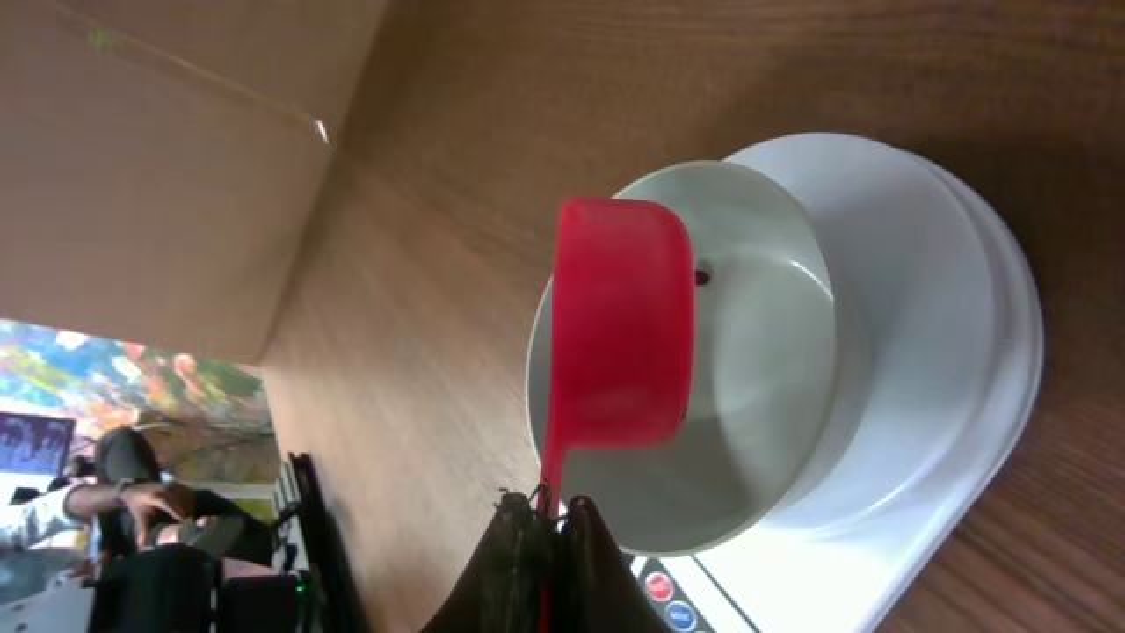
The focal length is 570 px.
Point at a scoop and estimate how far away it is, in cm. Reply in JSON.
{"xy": [623, 313], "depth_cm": 9.7}
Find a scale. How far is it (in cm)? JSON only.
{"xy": [939, 326], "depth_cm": 15.7}
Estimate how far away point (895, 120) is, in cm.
22.0
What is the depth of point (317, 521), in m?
0.558
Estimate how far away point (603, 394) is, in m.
0.097
